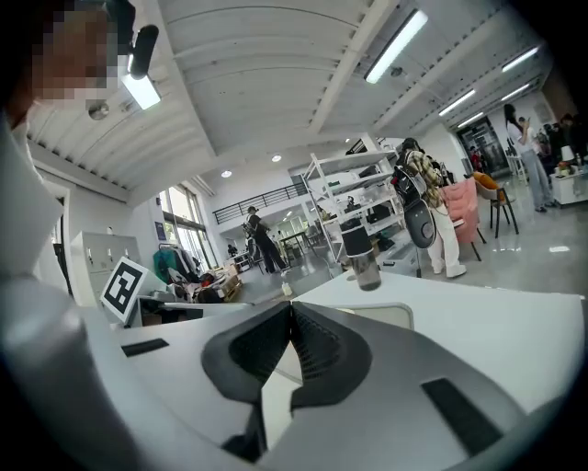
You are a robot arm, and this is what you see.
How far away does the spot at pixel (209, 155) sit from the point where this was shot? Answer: 76.6 in.
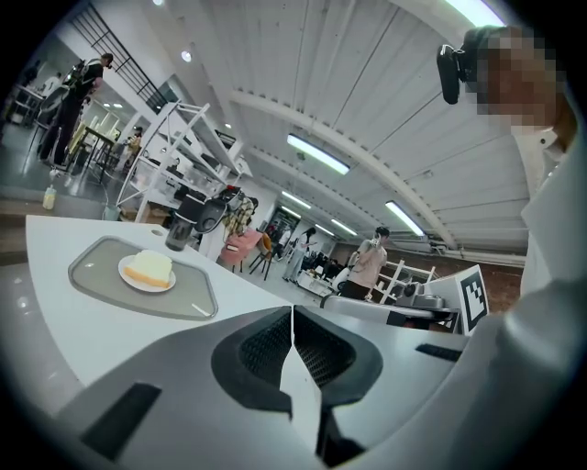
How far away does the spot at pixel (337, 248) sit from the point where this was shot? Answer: 211.6 in.
